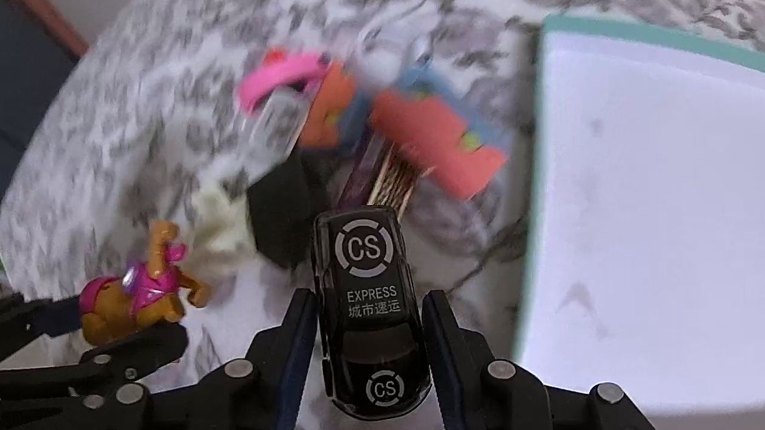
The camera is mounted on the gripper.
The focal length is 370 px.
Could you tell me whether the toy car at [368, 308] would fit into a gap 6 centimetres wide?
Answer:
yes
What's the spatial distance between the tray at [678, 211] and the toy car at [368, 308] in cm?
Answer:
roughly 16.8 centimetres
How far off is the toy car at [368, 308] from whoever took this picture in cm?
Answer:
roughly 10.0 centimetres
